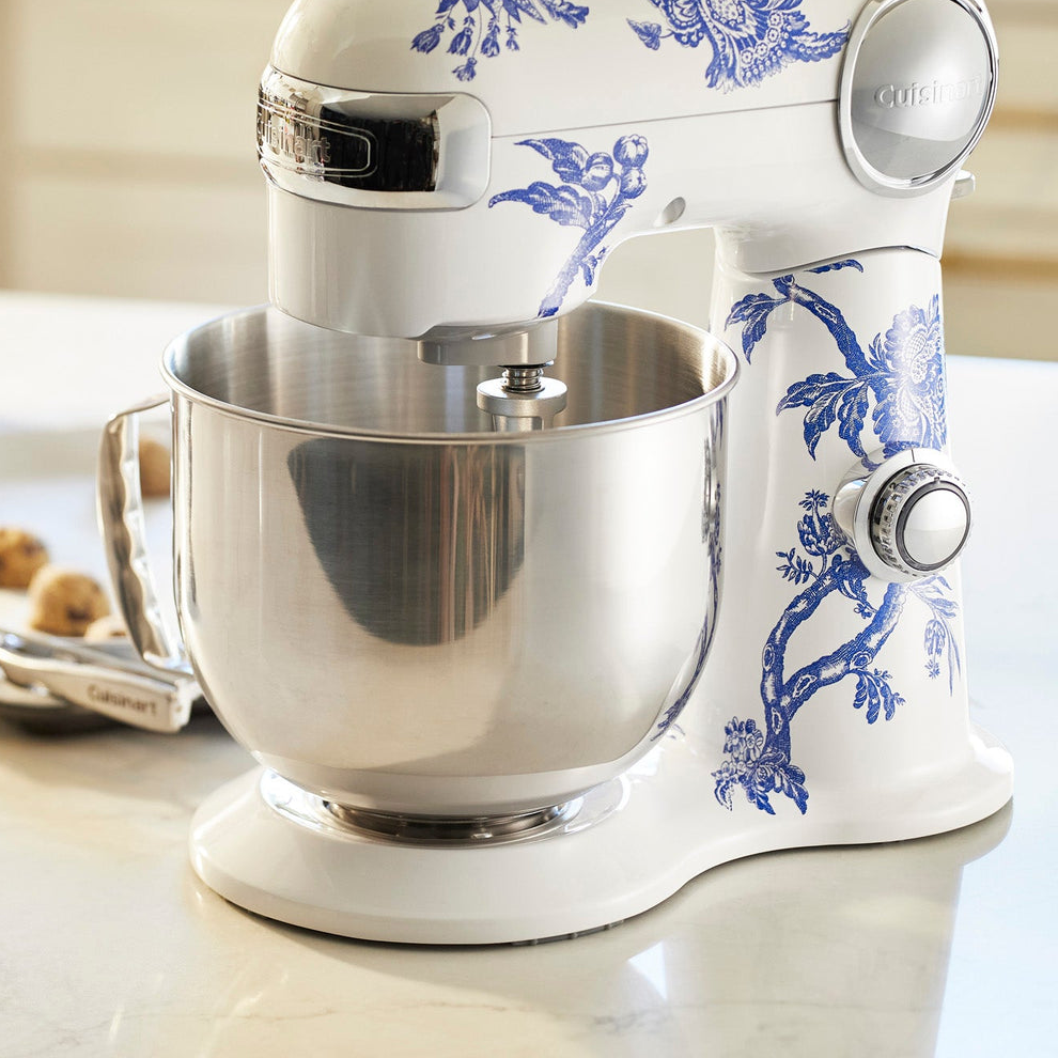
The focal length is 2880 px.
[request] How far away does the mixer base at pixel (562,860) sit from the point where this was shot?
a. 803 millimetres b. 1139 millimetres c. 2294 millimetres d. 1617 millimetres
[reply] b. 1139 millimetres
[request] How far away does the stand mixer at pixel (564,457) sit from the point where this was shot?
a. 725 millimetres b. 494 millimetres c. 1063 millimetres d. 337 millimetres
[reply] c. 1063 millimetres
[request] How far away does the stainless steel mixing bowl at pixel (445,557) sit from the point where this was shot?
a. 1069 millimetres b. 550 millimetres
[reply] a. 1069 millimetres
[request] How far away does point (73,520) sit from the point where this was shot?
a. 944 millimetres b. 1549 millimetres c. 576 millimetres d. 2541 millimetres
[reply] b. 1549 millimetres
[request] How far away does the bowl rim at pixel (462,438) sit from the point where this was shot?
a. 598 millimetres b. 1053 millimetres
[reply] b. 1053 millimetres
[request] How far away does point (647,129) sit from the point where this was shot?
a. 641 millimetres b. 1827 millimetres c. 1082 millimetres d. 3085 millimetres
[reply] c. 1082 millimetres
